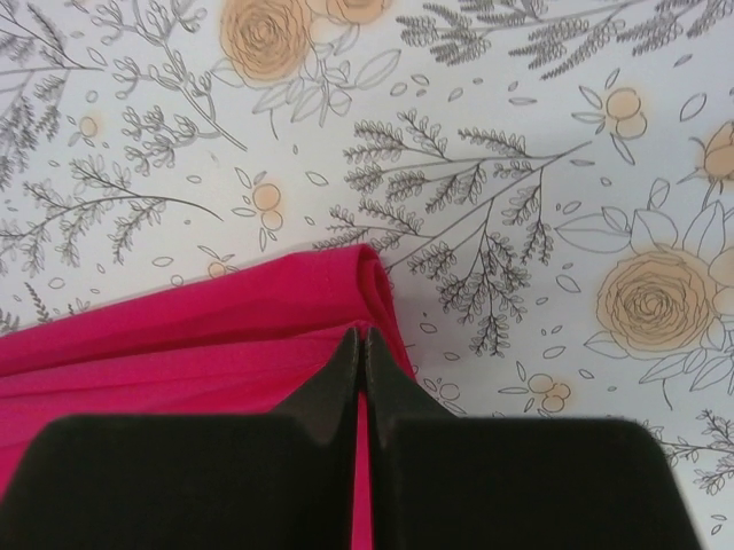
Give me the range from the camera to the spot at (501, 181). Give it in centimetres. 16.8
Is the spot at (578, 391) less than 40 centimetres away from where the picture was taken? yes
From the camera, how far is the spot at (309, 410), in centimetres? 8.1
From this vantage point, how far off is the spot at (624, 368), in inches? 6.7
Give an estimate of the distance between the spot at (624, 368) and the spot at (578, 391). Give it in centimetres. 1.9
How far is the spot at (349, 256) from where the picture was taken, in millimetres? 178
